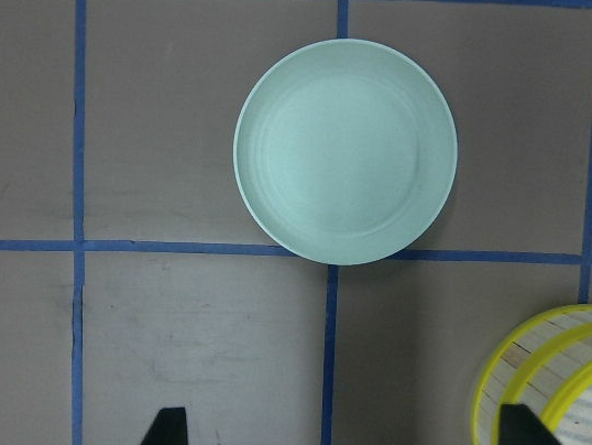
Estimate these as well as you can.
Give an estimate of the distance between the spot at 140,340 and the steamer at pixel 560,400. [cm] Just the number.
36.6

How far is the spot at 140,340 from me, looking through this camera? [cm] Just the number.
49.1

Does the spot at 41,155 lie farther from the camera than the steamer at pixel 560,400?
yes

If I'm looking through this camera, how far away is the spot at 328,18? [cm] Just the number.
47.6

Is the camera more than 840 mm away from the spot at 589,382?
no

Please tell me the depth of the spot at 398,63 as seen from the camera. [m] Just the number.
0.457

